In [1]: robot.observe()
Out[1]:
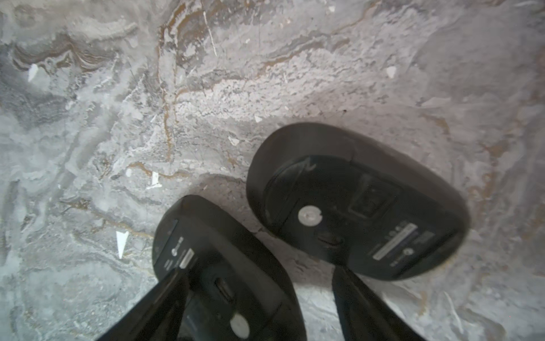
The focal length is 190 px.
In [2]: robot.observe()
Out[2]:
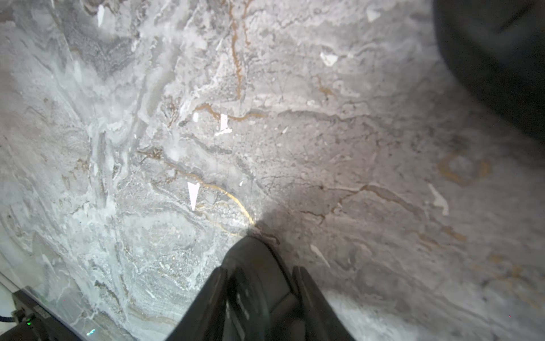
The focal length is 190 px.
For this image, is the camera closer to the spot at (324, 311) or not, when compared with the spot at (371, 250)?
yes
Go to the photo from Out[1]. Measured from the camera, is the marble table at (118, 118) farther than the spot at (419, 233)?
yes
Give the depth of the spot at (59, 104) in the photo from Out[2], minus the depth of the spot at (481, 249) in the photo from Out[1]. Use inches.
2.9
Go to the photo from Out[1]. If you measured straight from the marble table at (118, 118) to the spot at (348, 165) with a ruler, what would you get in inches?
5.7
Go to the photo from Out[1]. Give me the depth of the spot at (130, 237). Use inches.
5.2
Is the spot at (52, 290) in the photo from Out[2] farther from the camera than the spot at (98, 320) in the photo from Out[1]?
yes
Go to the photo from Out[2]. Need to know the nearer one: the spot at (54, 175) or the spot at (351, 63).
spot at (351, 63)
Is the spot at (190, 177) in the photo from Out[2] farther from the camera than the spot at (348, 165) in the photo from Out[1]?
yes
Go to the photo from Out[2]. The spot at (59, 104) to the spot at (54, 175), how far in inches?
3.0
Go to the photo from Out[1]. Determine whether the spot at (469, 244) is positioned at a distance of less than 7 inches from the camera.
yes
